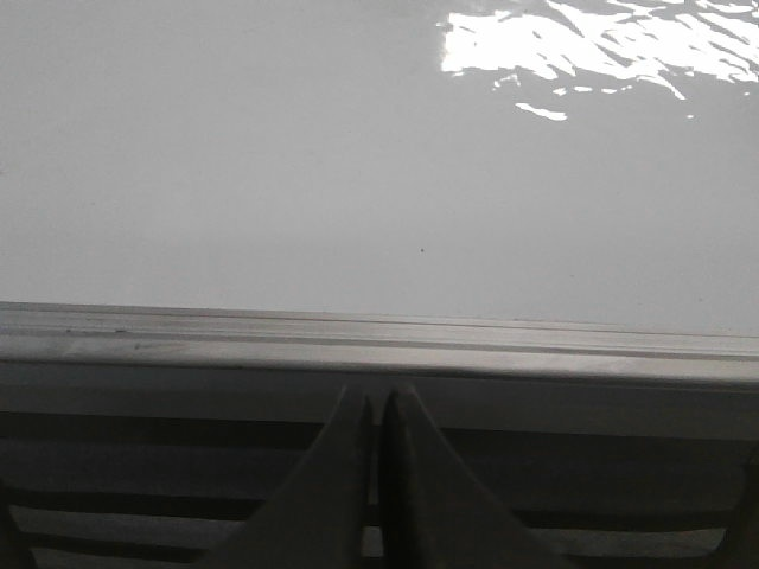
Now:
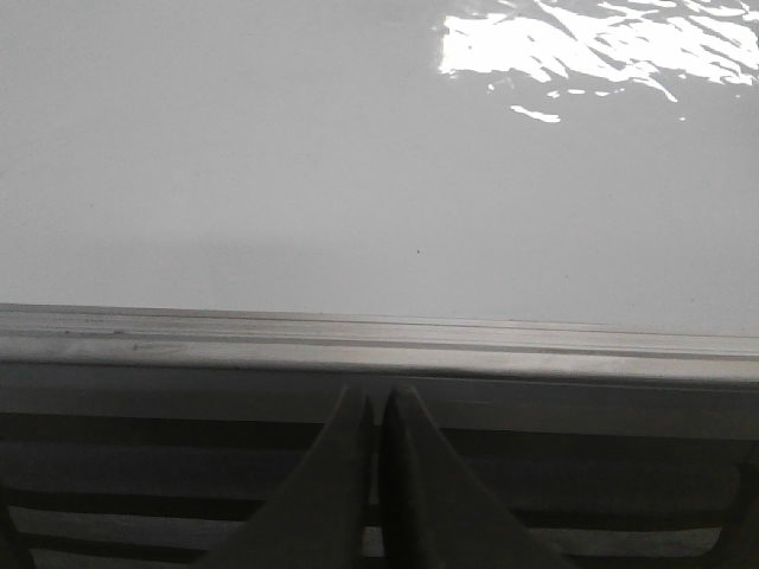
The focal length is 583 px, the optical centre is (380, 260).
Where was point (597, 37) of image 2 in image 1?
[604, 34]
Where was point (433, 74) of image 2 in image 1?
[438, 71]
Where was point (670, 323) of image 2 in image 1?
[677, 323]
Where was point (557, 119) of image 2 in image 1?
[564, 116]
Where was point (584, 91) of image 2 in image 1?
[591, 89]
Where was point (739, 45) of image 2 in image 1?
[747, 42]
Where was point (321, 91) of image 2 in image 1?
[325, 88]
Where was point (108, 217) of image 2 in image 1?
[110, 215]
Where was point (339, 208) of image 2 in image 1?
[343, 206]
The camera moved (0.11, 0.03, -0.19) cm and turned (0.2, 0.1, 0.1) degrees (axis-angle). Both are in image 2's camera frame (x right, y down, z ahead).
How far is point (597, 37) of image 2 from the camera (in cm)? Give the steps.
Match in image 1: (604, 34)
Lens distortion: small
Corrected for the turn = (604, 34) rotated by (-0.2, -0.1, -0.1) degrees = (602, 36)
Parallax in x = 602 - 597 = 5 px, too small to triangulate
Depth by eye ≈ 21.3 cm
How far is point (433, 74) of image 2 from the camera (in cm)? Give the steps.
Match in image 1: (438, 71)
Lens distortion: small
Corrected for the turn = (438, 71) rotated by (-0.2, -0.1, -0.1) degrees = (437, 73)
Parallax in x = 437 - 433 = 4 px, too small to triangulate
Depth by eye ≈ 21.1 cm
